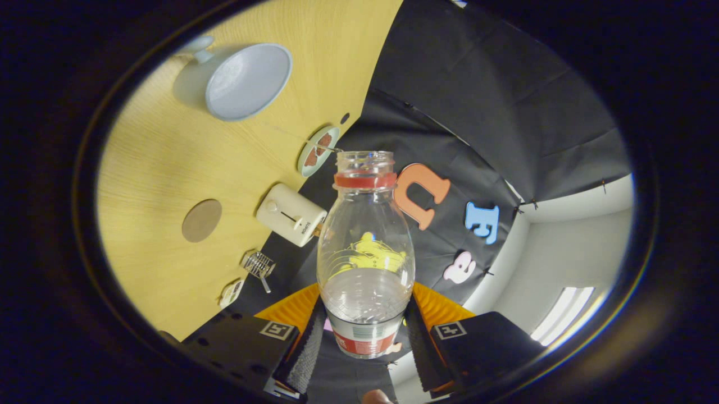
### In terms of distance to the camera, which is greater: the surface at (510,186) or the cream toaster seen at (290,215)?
surface at (510,186)

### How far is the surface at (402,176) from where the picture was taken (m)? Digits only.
0.868

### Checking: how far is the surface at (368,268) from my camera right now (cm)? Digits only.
9.2

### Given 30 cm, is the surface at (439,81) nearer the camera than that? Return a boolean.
False

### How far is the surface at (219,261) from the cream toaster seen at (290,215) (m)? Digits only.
0.337

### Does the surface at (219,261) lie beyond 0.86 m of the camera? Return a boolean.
False

